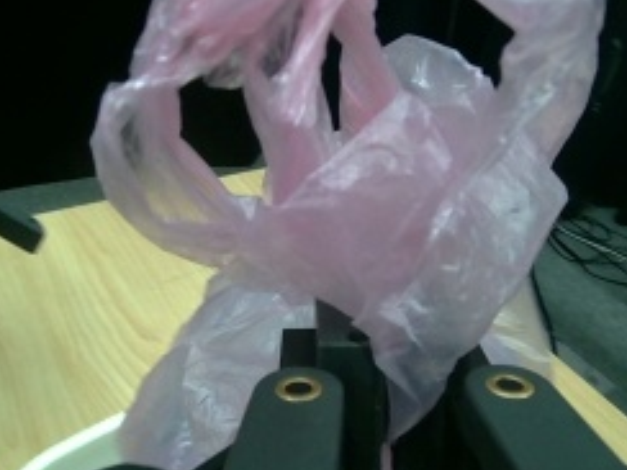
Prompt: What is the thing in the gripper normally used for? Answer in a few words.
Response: Carrying shopping or other items

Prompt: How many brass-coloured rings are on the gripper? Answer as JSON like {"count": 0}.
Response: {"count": 2}

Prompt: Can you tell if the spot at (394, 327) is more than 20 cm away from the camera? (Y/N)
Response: N

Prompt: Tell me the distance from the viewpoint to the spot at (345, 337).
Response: 8.4 cm

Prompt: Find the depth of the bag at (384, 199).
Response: 9.8 cm

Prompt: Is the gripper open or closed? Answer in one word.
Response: Closed

